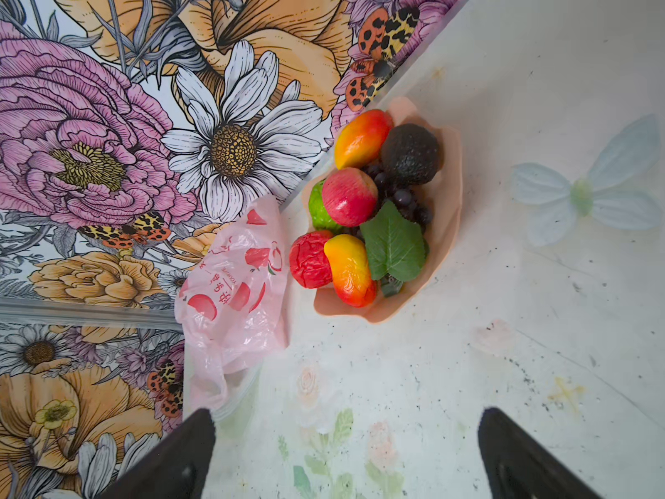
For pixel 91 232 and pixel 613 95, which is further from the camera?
pixel 91 232

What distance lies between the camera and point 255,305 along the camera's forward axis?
467mm

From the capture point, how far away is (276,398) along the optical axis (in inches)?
18.77

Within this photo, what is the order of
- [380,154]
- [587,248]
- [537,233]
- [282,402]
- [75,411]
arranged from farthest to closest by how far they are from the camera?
[75,411]
[282,402]
[380,154]
[537,233]
[587,248]

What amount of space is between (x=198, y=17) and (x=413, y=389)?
1.588 ft

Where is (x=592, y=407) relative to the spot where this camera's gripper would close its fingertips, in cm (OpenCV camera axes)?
(19.5, 5.7, 10.6)

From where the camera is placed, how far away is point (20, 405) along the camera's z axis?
24.83 inches

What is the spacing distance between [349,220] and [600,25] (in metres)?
0.282

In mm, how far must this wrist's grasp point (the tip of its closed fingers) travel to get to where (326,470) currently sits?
353

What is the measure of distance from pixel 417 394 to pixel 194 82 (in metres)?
0.481

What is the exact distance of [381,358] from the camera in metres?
0.342

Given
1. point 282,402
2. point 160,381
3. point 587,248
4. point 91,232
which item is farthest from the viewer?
point 160,381

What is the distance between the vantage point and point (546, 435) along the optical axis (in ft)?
0.697

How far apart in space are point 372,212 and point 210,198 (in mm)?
405

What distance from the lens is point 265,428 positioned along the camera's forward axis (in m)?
0.480

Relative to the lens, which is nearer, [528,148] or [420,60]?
[528,148]

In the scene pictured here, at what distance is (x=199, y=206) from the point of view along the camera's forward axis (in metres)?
0.594

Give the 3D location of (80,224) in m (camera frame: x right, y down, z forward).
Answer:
(-0.483, -0.044, 0.566)

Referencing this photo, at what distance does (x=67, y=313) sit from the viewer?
75.4cm

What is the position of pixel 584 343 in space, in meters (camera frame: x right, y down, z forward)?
(0.201, 0.070, 0.209)

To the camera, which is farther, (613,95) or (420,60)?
(420,60)

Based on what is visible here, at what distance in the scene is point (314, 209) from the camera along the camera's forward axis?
1.199 feet

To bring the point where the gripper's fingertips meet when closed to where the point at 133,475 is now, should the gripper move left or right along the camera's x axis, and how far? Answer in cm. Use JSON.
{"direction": "left", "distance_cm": 5.0}

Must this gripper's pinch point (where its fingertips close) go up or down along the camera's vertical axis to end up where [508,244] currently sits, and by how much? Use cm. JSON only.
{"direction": "up", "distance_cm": 5.9}

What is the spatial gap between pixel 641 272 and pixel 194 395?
85.6 cm

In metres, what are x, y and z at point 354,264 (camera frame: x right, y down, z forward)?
(0.024, 0.016, 0.297)

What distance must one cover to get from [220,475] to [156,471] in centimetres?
64.6
